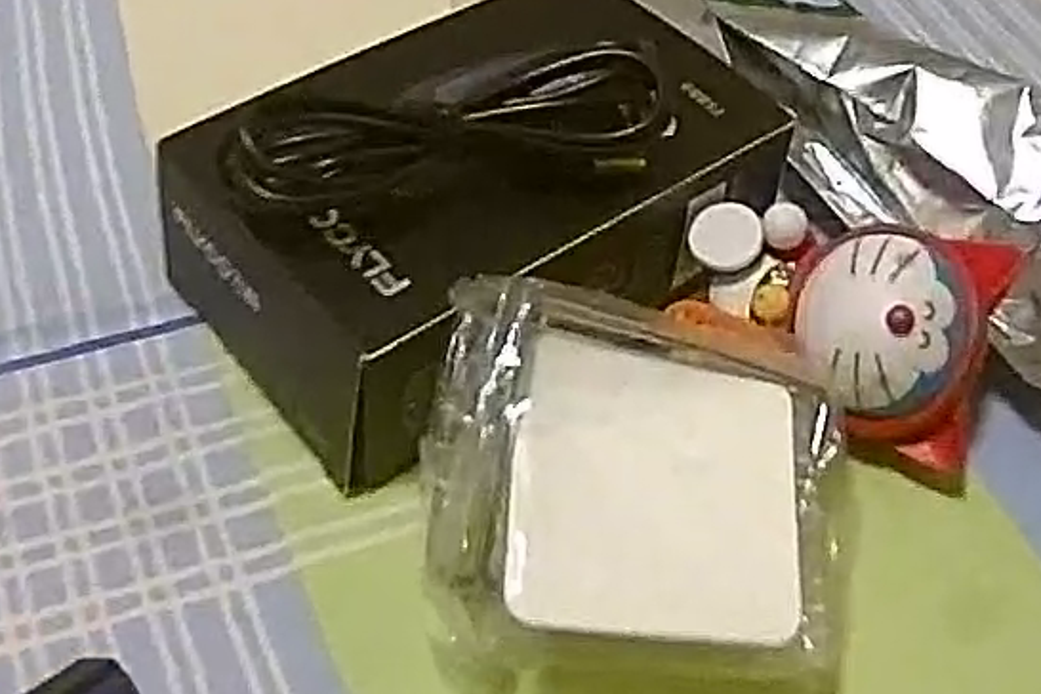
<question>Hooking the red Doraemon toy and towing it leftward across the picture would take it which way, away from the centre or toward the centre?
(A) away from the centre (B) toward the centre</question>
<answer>(B)</answer>
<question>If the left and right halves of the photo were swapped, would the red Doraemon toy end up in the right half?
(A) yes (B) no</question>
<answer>(B)</answer>
